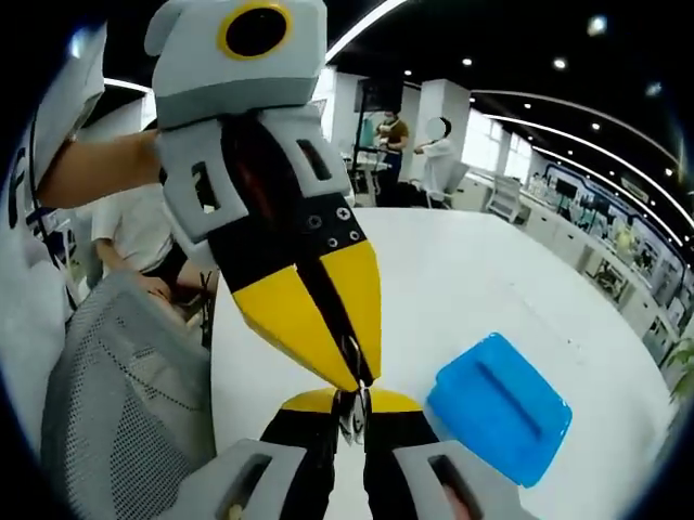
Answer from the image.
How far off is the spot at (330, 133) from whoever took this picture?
Around 3806 millimetres.
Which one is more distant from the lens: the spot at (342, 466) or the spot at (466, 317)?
The spot at (466, 317) lies farther out.
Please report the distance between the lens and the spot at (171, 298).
573 millimetres or so.
